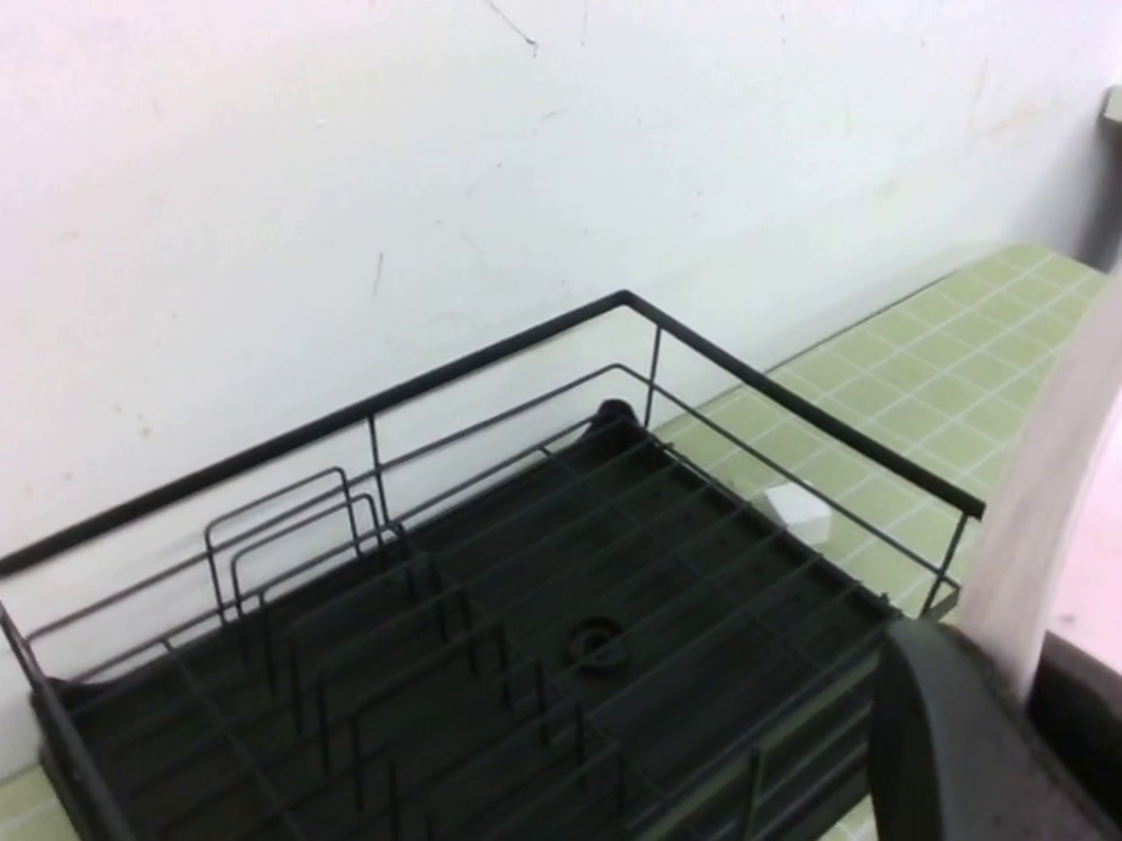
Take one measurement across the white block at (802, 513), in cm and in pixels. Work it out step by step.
Real size ≈ 4.8 cm
Edge pixels: (767, 490), (830, 532)
Apparent size = √((830 − 767)² + (532 − 490)²) = 76 px
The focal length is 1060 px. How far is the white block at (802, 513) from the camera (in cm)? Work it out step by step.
Distance = focal length × real size / apparent size = 1060 × 4.8 / 76 = 66.9 cm
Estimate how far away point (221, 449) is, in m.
0.593
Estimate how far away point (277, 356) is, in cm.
58.8
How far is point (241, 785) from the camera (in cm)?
55.2
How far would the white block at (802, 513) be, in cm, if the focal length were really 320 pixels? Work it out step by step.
Distance = focal length × real size / apparent size = 320 × 4.8 / 76 = 20.2 cm
